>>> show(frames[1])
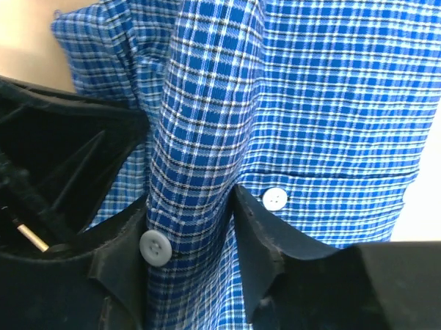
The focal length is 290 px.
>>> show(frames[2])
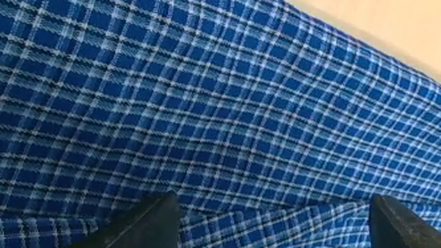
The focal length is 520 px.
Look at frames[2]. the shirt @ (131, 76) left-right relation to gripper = Left.
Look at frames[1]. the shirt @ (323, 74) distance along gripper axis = 4 centimetres.
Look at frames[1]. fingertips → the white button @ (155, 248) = 5 centimetres.
